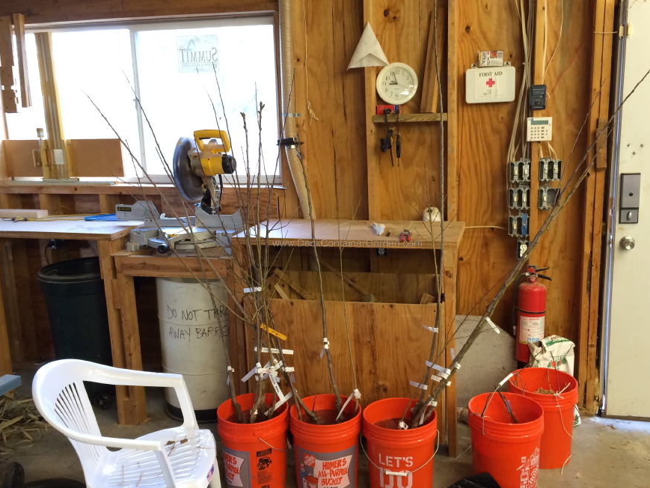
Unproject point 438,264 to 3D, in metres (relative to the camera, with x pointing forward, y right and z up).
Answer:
(2.85, 0.58, -0.11)

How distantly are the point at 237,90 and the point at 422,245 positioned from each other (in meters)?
1.55

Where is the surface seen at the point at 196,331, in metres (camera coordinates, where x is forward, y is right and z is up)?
(2.72, -0.62, -0.42)

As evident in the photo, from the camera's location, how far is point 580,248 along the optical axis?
8.91 feet

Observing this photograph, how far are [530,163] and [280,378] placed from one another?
5.10 feet

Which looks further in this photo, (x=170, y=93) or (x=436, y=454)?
(x=170, y=93)

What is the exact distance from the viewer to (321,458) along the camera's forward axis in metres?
2.15

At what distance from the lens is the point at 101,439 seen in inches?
64.3

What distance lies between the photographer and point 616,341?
269cm

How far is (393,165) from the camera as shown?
113 inches

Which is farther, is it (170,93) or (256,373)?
(170,93)

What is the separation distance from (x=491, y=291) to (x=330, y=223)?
912mm

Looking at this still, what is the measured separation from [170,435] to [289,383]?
1.65 feet

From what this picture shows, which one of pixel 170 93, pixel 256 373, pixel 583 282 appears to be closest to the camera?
pixel 256 373

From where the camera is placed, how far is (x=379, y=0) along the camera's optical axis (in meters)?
2.74

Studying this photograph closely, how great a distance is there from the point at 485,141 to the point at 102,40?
2.28 meters

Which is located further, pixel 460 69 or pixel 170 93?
pixel 170 93

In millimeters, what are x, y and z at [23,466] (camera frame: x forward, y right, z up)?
(2571, -1352, -999)

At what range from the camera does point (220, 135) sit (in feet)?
8.24

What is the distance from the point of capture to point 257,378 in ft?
7.45

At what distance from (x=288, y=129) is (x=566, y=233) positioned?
4.89 feet

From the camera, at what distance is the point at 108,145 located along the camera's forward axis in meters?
3.37

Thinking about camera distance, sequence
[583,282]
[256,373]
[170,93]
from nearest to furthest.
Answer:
[256,373] → [583,282] → [170,93]
